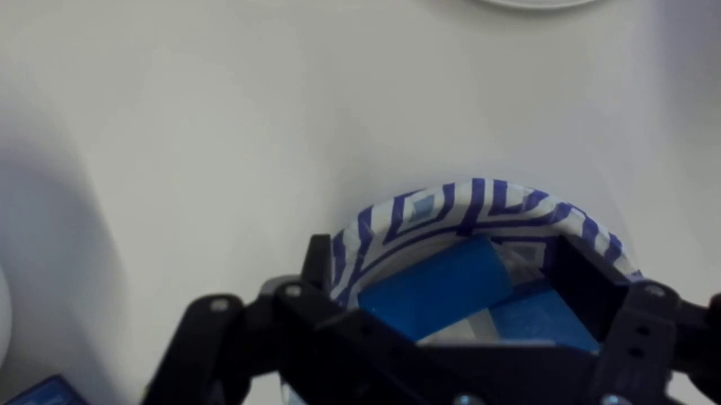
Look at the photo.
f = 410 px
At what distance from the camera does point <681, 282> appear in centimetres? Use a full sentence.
From the lens, point <681, 282> is about 20.2 cm away.

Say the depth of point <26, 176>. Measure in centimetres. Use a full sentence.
The picture puts point <26, 176> at a depth of 20.4 cm.

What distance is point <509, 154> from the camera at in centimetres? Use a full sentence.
The distance between the lens and point <509, 154> is 20.2 cm.

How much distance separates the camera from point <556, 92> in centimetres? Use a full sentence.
From the lens, point <556, 92> is about 20.2 cm away.

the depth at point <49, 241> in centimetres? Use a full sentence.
Point <49, 241> appears at a camera distance of 20.5 cm.

